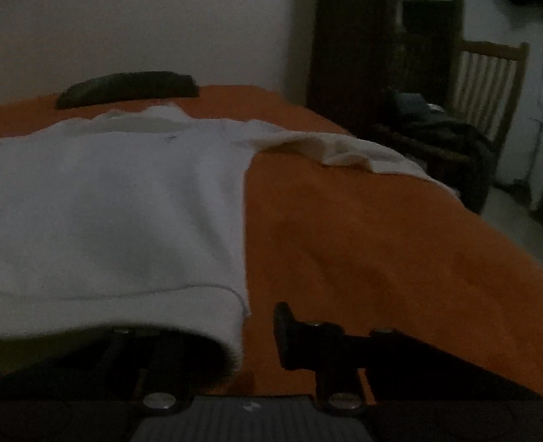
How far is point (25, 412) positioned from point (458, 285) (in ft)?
1.053

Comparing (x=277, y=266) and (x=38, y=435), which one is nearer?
(x=38, y=435)

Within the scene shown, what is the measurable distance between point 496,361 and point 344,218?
0.223 m

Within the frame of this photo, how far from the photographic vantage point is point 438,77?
1.311 m

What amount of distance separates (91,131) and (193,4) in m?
1.087

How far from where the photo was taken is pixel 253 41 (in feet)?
4.718

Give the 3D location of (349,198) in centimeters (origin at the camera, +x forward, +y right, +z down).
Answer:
(40.8, 10.2, -3.0)

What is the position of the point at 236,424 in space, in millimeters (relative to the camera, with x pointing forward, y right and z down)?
(49, -6, 37)

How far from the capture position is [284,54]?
153.8 centimetres

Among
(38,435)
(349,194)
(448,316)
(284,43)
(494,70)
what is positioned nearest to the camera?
(38,435)

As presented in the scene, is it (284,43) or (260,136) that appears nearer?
(260,136)

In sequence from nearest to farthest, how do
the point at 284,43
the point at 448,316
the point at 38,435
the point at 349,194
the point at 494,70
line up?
1. the point at 38,435
2. the point at 448,316
3. the point at 349,194
4. the point at 494,70
5. the point at 284,43

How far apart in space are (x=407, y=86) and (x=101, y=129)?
1.297m

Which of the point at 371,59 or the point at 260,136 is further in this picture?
the point at 371,59

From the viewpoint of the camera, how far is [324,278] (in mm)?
259

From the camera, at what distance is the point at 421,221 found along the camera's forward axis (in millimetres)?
373

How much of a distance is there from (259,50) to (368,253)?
4.904ft

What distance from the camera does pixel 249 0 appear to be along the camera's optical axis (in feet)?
4.316

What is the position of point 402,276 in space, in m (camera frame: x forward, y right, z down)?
(0.269, 0.120, 0.049)

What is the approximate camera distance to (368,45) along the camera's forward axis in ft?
3.881

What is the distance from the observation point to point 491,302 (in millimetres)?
244

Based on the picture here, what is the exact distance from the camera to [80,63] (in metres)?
1.154

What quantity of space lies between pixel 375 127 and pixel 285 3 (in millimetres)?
853
